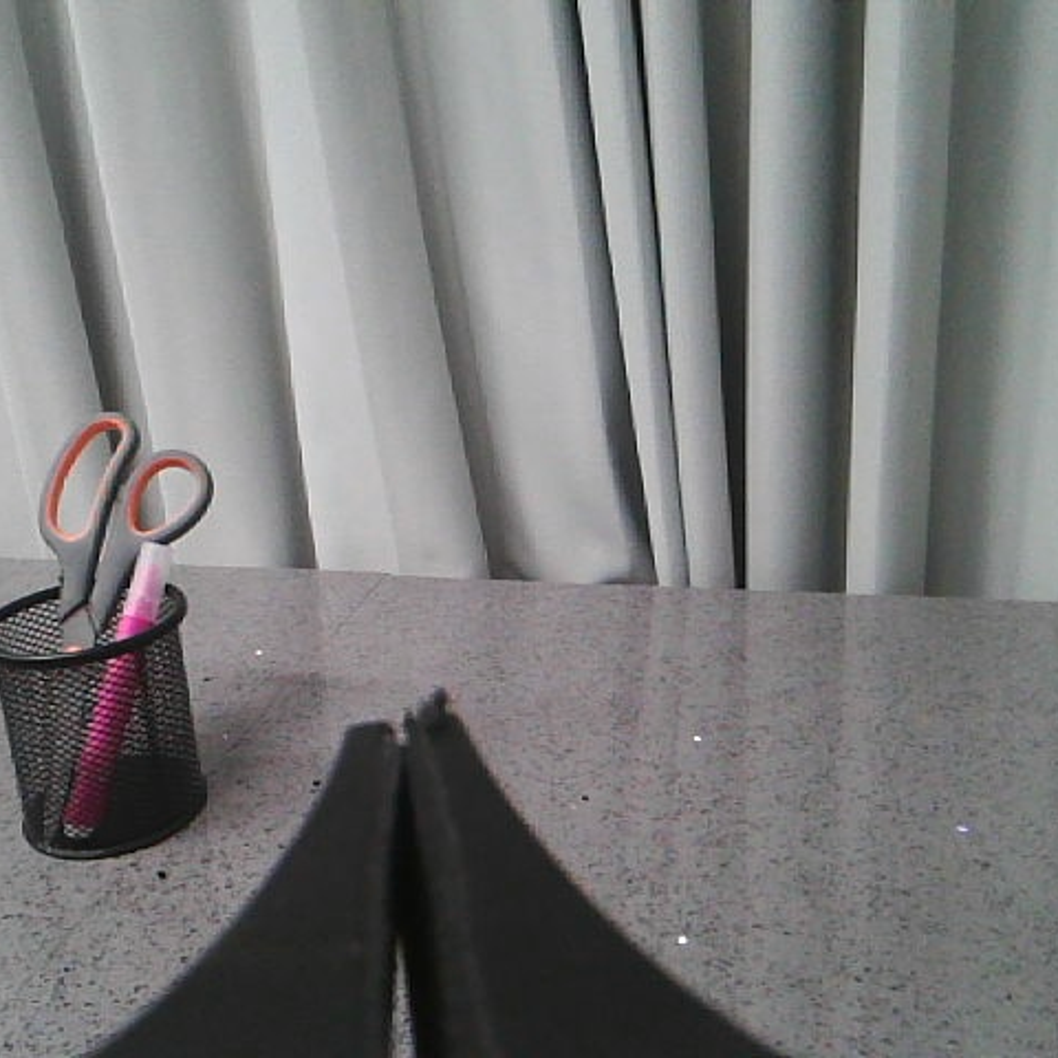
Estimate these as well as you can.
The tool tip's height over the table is 20.4 centimetres.
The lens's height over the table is 26.9 centimetres.
